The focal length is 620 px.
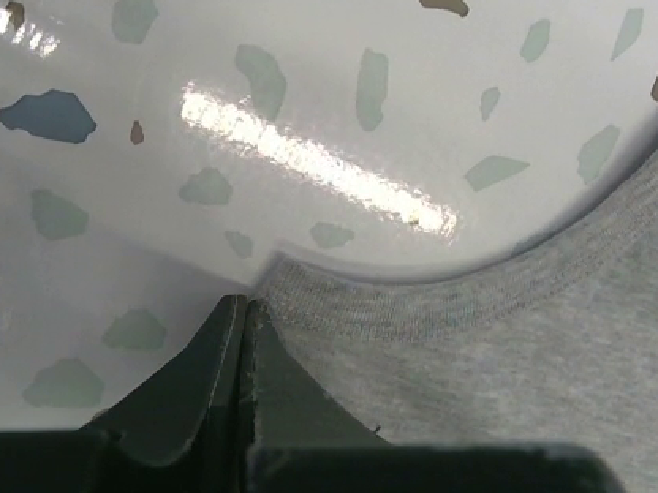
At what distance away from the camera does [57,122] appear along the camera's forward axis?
0.128 m

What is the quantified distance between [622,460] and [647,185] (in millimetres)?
88

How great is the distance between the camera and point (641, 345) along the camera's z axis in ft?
0.636

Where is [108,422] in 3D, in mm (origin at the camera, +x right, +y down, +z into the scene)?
(-28, 22, 77)

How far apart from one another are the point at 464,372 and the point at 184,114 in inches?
4.07

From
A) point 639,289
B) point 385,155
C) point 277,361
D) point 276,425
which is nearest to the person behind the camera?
point 276,425

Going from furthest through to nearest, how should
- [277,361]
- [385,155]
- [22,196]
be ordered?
1. [385,155]
2. [22,196]
3. [277,361]

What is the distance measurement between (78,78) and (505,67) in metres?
0.105

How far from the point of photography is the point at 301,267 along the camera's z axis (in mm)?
154

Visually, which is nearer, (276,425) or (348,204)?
(276,425)

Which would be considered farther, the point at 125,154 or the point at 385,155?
the point at 385,155

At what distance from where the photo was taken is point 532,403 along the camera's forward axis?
0.187 m

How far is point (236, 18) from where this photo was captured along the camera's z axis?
0.443ft

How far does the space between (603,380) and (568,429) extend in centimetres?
1.8

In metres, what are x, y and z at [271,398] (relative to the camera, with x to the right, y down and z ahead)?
(-0.008, 0.021, 0.087)

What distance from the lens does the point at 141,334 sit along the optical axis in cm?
14.6

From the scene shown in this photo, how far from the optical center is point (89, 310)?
0.460 ft

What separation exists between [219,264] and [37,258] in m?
0.041

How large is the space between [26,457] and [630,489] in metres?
0.219

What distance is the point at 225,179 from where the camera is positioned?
14.3cm

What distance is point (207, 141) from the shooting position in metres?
0.140

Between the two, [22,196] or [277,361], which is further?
[22,196]

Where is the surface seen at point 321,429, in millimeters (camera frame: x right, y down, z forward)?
(-1, 22, 77)
